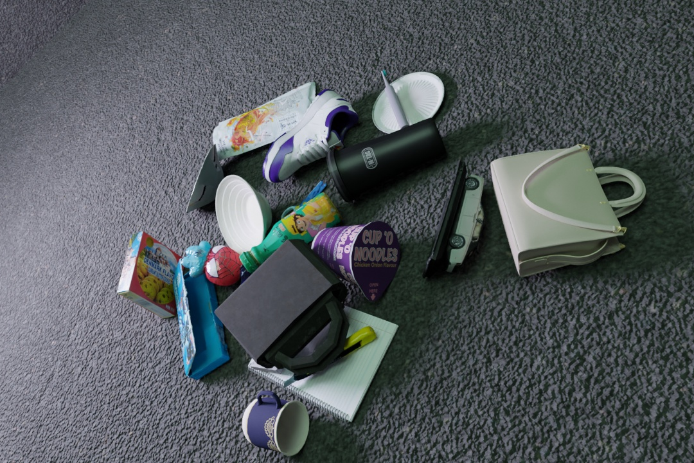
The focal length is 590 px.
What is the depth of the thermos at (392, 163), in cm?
111.7
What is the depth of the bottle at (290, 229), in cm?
115.0
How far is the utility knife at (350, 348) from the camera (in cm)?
99.4
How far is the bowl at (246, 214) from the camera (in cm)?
124.0
